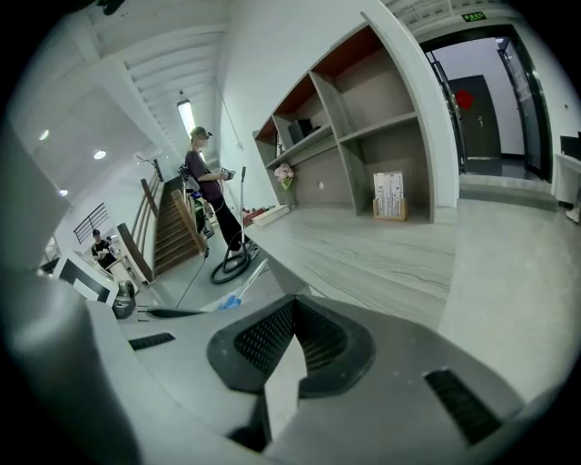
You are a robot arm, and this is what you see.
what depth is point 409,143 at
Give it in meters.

approximately 0.313 m

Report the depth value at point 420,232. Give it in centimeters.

approximately 26.6 cm

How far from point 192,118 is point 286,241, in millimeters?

approximately 2683 mm

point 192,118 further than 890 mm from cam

yes

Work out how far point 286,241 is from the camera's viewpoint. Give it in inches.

approximately 19.7 in

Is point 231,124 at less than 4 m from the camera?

yes

